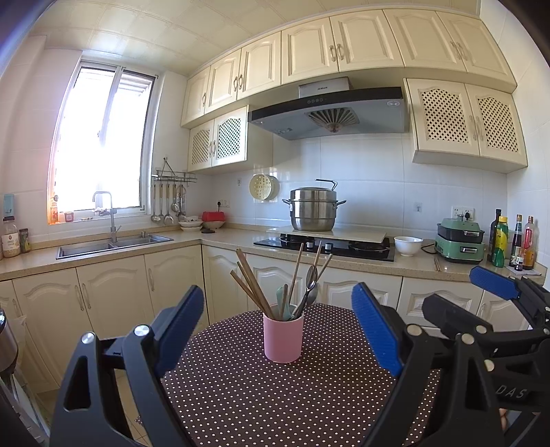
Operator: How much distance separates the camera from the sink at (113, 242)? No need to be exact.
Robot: Measured from the camera, the sink at (113, 242) is 1148 mm away.
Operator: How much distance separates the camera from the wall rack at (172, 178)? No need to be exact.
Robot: Measured from the camera, the wall rack at (172, 178) is 1685 mm away.
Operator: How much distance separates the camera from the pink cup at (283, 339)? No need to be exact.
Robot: Measured from the camera, the pink cup at (283, 339) is 368 mm away.
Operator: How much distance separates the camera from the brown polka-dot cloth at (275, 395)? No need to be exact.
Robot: Measured from the camera, the brown polka-dot cloth at (275, 395) is 282 mm away.
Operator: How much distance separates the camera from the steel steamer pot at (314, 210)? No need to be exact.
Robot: Measured from the camera, the steel steamer pot at (314, 210) is 1146 mm away.
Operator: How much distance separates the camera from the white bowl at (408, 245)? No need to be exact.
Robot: Measured from the camera, the white bowl at (408, 245) is 852 mm away.
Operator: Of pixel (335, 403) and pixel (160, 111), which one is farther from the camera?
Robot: Of the pair pixel (160, 111) and pixel (335, 403), the one farther out is pixel (160, 111).
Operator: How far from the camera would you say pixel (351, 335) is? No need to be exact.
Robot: The depth of pixel (351, 335) is 457 mm.
